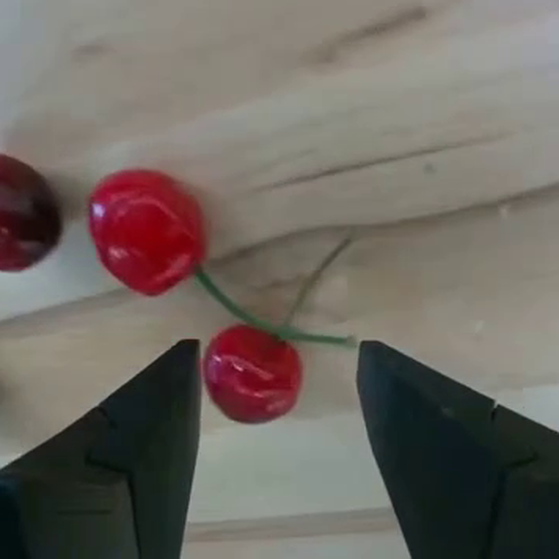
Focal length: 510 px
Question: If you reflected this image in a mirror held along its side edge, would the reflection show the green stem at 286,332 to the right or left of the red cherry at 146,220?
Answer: Left

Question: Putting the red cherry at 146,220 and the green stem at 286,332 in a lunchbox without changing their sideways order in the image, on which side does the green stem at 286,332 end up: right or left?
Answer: Right

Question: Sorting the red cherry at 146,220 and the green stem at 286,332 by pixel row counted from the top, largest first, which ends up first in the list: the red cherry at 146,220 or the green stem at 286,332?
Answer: The green stem

